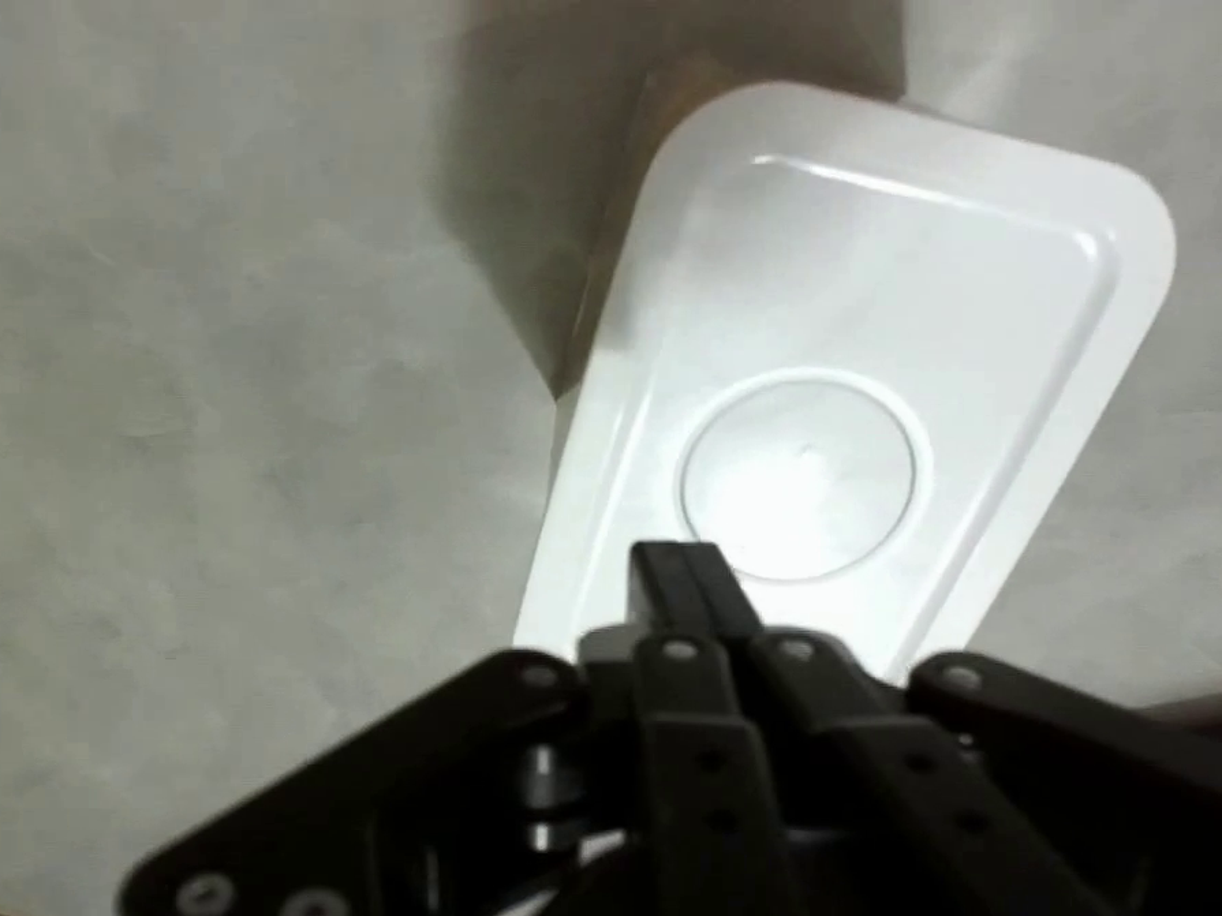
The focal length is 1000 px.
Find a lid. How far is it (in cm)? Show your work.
Location: (860, 287)
Opposite edges: (589, 345), (1069, 472)
Size in pixels = sqrt((1069 - 589)**2 + (472 - 345)**2) = 497 px
Actual size ~ 10.7 cm
Distance from the camera = focal length * actual size / size in pixels = 1000 * 10.7 / 497 = 21.5 cm
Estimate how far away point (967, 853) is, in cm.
8.4
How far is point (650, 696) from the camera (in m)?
0.114
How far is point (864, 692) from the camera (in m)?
0.118
